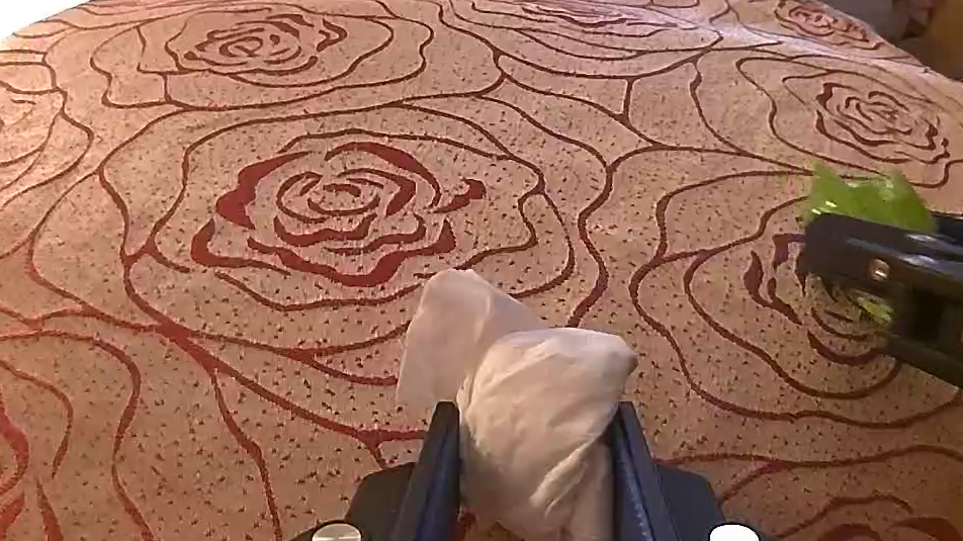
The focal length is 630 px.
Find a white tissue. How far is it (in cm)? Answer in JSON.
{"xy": [537, 392], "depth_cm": 11.0}
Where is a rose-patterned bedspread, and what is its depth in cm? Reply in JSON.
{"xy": [104, 333], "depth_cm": 13.2}
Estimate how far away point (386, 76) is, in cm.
21.1
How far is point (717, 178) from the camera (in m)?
0.20
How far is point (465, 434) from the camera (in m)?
0.11
